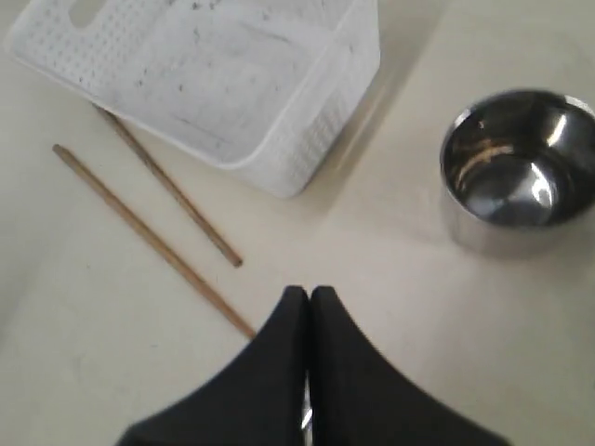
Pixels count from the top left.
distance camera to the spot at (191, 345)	29.8cm
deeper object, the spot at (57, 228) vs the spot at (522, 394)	The spot at (57, 228)
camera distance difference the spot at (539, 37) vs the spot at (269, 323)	18.9cm
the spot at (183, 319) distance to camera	30.4cm
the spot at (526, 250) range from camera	25.2cm
